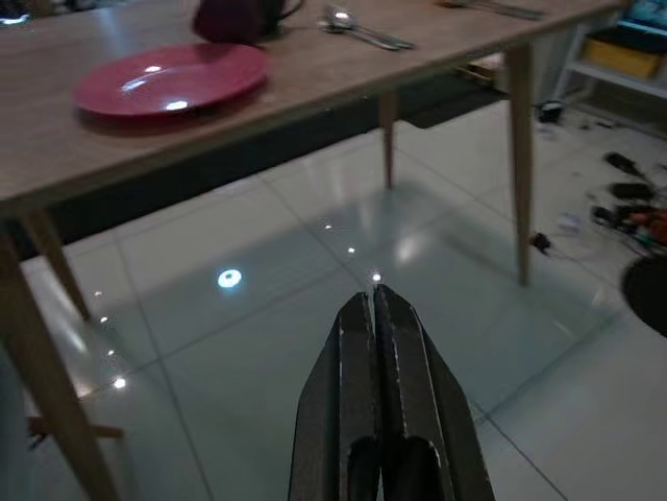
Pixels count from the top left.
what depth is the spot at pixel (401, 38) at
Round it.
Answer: 56 centimetres.
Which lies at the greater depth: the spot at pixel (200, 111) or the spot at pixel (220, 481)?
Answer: The spot at pixel (220, 481).
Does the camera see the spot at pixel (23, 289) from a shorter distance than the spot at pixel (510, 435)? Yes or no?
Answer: Yes.
